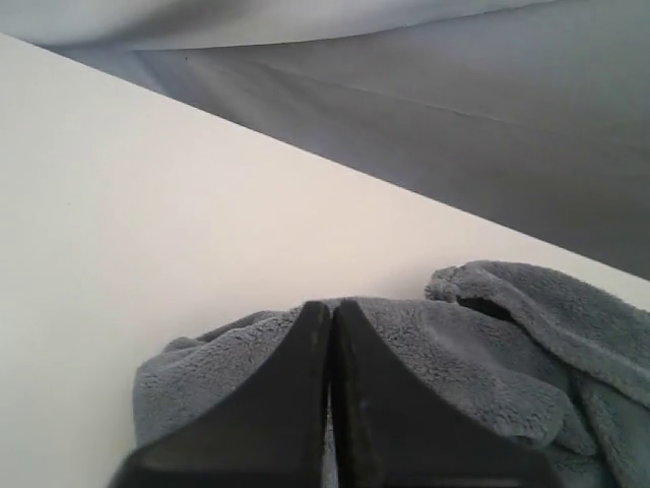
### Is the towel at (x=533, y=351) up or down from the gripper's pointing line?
down

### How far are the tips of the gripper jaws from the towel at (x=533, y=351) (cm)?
about 20.7 centimeters

